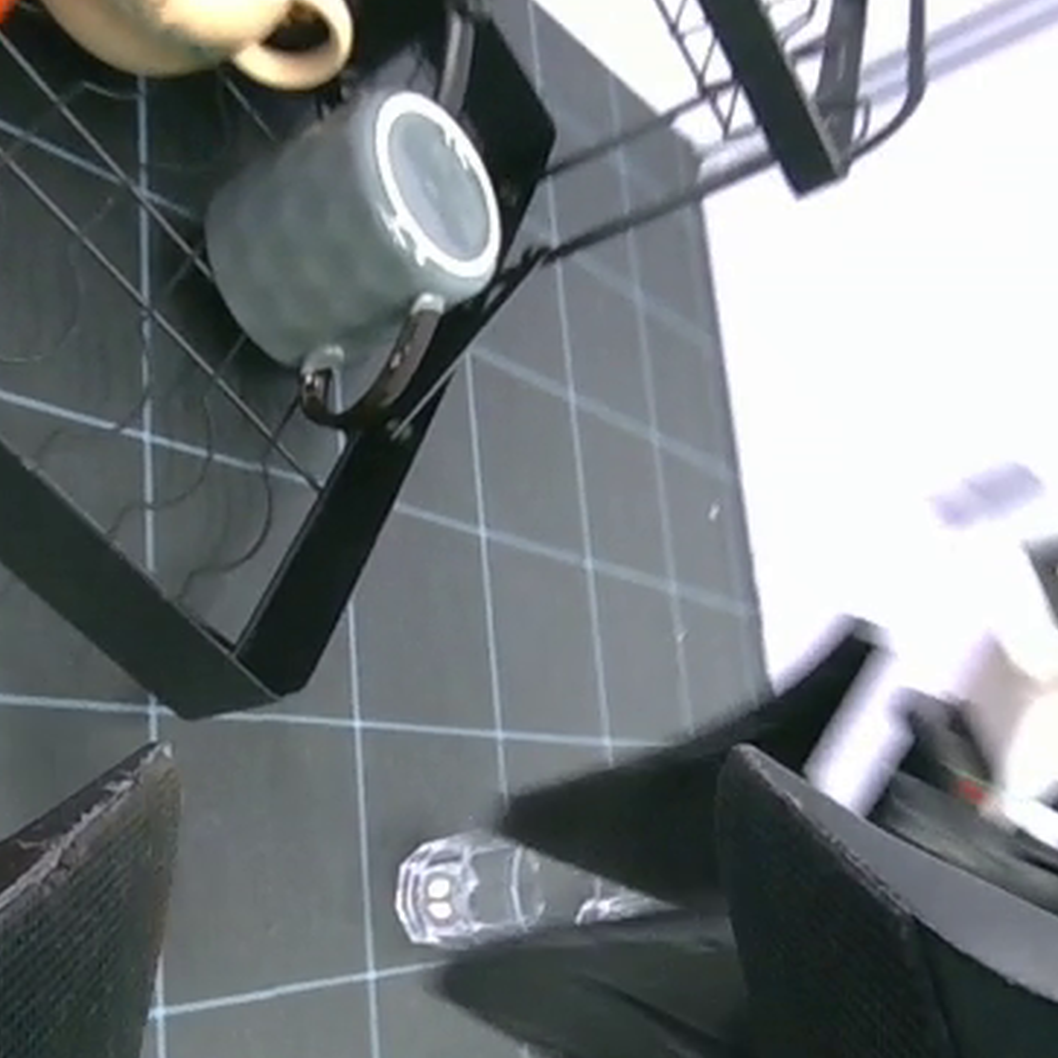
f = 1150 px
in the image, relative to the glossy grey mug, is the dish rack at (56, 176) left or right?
left
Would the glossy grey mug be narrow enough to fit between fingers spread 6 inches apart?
yes
